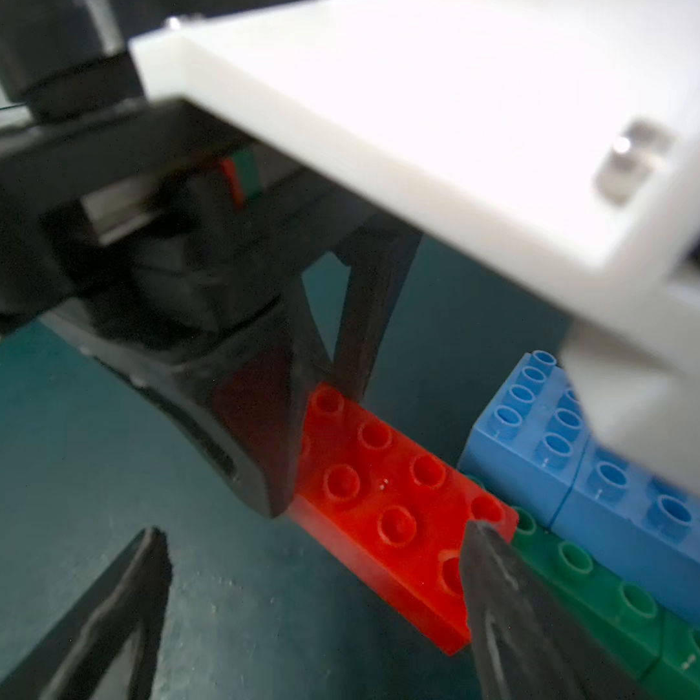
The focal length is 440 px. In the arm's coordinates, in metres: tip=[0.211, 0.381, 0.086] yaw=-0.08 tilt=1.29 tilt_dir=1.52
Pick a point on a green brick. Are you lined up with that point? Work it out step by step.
Green brick: pixel (615, 609)
Where the gripper would land if lowered vertically: (330, 650)
Error right in the picture ≈ 0.086 m
Error up in the picture ≈ 0.004 m
Picture right, in the arm's axes = (cos(yaw), sin(yaw)) = (cos(-0.08), sin(-0.08)) = (0.997, -0.080)
Picture up, in the arm's axes = (-sin(yaw), cos(yaw)) = (0.080, 0.997)
Move = error right × picture right + error up × picture up = 0.086 × (0.997, -0.080) + 0.004 × (0.080, 0.997) = (0.086, -0.003) m
Goal = tip + move = (0.211, 0.381) + (0.086, -0.003) = (0.297, 0.378) m
Distance to move = √(0.086² + (-0.003)²) = 0.086 m
Lined up (within 0.02 m)? 0.086 ≥ 0.02, so no
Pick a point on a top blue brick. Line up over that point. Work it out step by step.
Top blue brick: pixel (529, 432)
Where the gripper would land if lowered vertically: (330, 650)
Error right in the picture ≈ 0.071 m
Error up in the picture ≈ 0.048 m
Picture right, in the arm's axes = (cos(yaw), sin(yaw)) = (cos(-0.08), sin(-0.08)) = (0.997, -0.080)
Picture up, in the arm's axes = (-sin(yaw), cos(yaw)) = (0.080, 0.997)
Move = error right × picture right + error up × picture up = 0.071 × (0.997, -0.080) + 0.048 × (0.080, 0.997) = (0.075, 0.042) m
Goal = tip + move = (0.211, 0.381) + (0.075, 0.042) = (0.286, 0.423) m
Distance to move = √(0.075² + 0.042²) = 0.086 m
Lined up before moving (within 0.02 m)? 0.086 ≥ 0.02, so no
